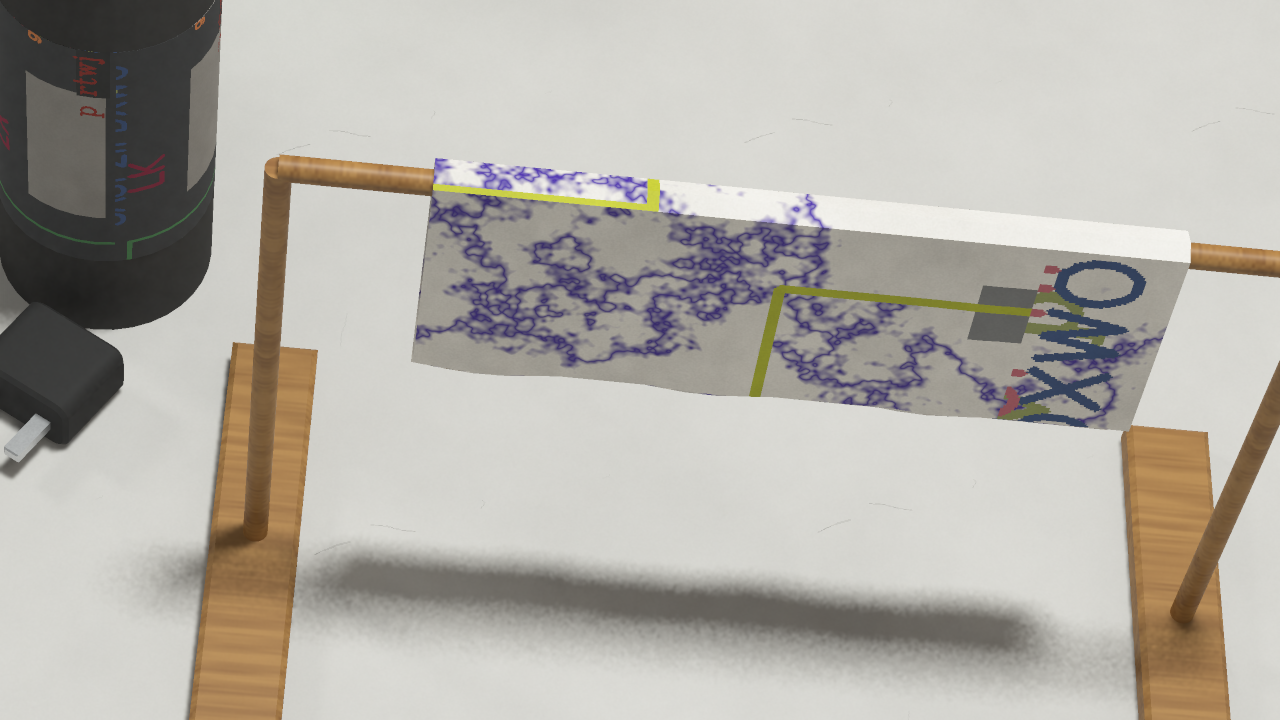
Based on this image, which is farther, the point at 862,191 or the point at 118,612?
the point at 862,191

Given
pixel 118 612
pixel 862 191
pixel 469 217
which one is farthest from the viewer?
pixel 862 191

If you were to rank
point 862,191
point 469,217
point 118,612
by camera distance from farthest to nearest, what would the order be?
point 862,191 → point 118,612 → point 469,217

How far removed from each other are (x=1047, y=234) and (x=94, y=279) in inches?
14.12

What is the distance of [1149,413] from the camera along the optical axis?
52.55 inches

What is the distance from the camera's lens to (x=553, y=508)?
4.196 ft

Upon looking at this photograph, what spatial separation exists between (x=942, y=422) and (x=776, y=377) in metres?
0.184

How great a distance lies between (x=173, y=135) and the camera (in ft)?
4.031

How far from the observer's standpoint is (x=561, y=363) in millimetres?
1148

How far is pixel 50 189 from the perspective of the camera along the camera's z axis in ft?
4.078

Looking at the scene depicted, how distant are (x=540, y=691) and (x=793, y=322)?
181mm

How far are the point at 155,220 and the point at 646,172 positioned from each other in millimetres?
205

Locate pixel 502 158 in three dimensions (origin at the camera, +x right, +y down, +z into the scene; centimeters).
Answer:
(-5.1, -7.5, 136.9)

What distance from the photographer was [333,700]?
4.012 feet

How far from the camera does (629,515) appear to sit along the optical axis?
128.1cm

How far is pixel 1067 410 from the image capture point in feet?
3.804

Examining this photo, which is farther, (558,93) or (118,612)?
(558,93)

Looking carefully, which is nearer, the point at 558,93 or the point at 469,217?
the point at 469,217

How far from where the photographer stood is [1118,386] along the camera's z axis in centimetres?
115.0

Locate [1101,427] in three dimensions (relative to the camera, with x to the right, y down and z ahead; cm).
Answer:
(14.7, 2.1, 116.6)

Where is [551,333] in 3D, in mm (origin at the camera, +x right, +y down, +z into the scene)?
(-27, -8, 1136)

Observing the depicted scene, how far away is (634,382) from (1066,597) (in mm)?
212

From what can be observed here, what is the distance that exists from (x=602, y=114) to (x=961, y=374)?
28.5cm
